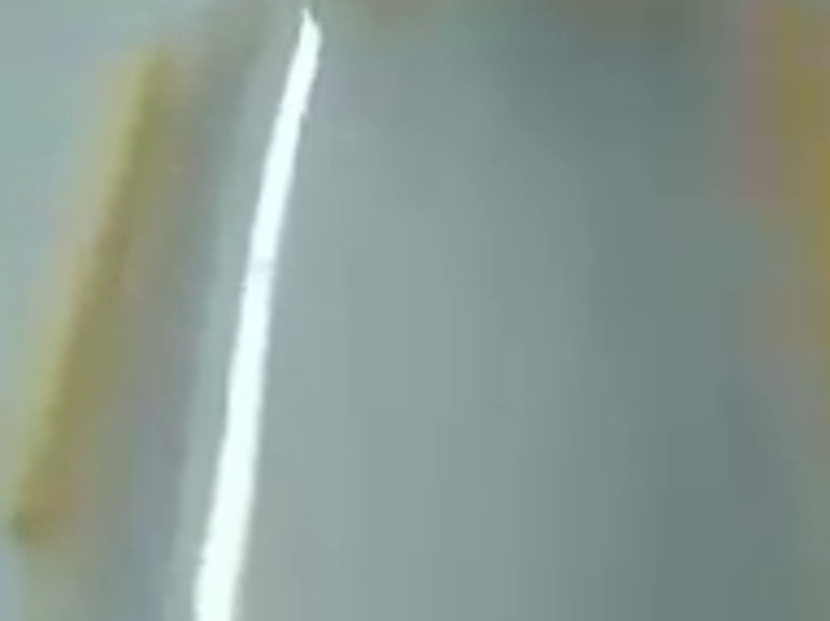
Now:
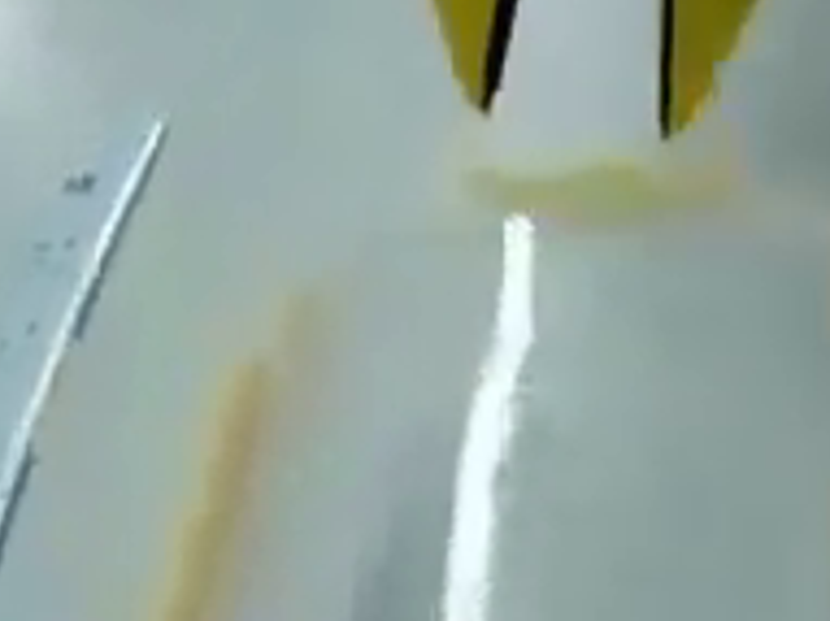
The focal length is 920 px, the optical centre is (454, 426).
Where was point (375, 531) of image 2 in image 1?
out of view
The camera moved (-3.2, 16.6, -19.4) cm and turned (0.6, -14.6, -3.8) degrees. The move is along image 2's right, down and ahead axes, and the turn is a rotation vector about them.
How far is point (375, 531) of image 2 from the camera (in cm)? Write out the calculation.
Same point in image 1: out of view, so can't triangulate
Estimated depth ≈ 26.1 cm
